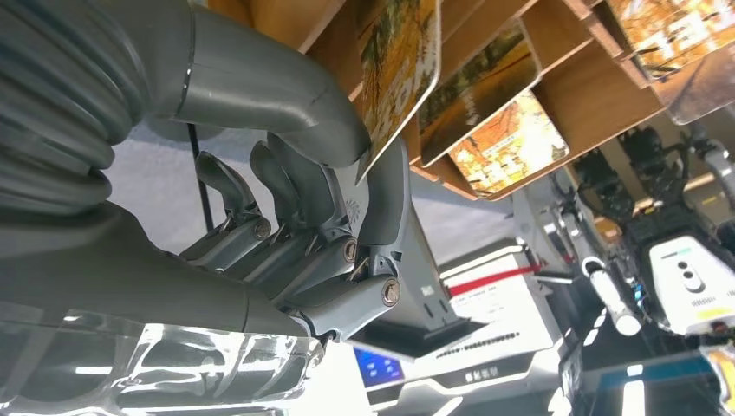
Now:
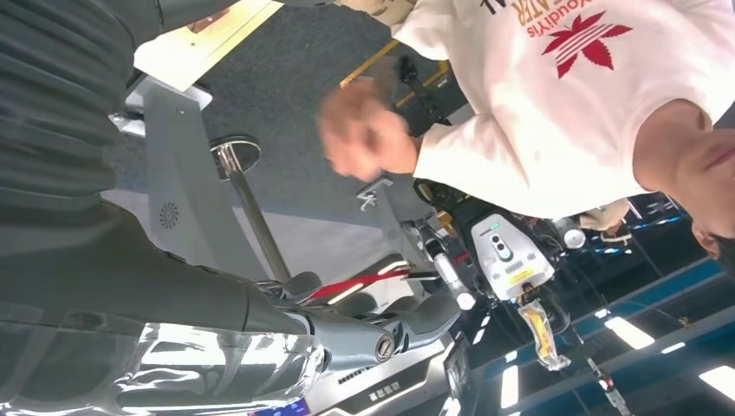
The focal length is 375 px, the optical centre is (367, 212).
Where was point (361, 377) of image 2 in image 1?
[458, 356]
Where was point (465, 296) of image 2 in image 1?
[629, 320]
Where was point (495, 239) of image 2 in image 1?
[682, 265]
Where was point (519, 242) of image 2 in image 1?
[717, 274]
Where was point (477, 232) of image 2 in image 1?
[657, 254]
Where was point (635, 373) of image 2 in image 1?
out of view
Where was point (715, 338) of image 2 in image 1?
out of view
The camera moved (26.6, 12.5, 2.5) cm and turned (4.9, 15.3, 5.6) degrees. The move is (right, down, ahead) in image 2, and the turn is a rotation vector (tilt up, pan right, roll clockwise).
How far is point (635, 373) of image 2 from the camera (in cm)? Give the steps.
Same point in image 1: out of view, so can't triangulate
Depth by eye: about 347.5 cm
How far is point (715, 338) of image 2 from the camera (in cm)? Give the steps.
Same point in image 1: out of view, so can't triangulate
Depth by eye: about 331.1 cm
